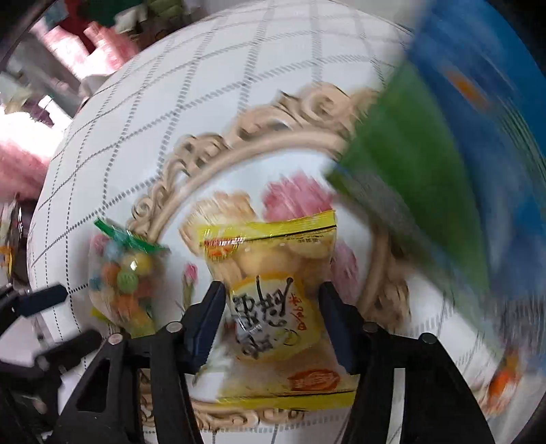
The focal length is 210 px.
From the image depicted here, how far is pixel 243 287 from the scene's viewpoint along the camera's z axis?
10.2 cm

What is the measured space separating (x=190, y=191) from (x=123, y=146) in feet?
0.270

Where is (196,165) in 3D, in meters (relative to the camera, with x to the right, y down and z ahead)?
(-0.049, -0.045, 0.129)

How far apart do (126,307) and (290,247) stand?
127 millimetres

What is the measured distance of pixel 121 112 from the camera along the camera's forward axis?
0.440 feet

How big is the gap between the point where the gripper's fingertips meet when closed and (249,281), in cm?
3.2

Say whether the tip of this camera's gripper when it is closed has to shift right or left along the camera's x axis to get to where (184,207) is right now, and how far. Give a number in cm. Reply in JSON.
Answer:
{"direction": "left", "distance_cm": 5.7}

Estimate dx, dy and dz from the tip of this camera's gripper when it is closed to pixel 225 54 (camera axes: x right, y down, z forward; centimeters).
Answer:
(-4.1, -19.2, 0.2)

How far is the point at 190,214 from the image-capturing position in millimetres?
127

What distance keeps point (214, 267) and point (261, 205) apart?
0.045m

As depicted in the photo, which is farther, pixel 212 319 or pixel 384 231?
pixel 384 231

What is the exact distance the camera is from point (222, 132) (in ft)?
0.421

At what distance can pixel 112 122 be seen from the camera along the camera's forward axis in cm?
13.3

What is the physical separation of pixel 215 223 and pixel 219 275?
34 millimetres

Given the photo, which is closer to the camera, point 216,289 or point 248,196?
point 216,289

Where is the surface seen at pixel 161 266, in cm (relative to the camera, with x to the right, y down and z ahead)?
(-7.3, 2.2, 12.7)

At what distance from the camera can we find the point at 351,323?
0.250 feet

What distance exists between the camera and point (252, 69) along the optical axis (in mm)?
127

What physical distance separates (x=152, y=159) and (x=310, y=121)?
0.114 m

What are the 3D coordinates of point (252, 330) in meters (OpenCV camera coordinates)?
(-0.009, 0.049, 0.100)

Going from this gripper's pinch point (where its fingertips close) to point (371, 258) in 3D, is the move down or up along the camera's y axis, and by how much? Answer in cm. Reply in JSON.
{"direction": "up", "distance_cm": 2.2}

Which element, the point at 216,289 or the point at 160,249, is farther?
the point at 160,249

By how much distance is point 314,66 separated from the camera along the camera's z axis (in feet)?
0.398

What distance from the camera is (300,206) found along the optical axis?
0.390 feet

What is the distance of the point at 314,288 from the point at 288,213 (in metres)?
0.045
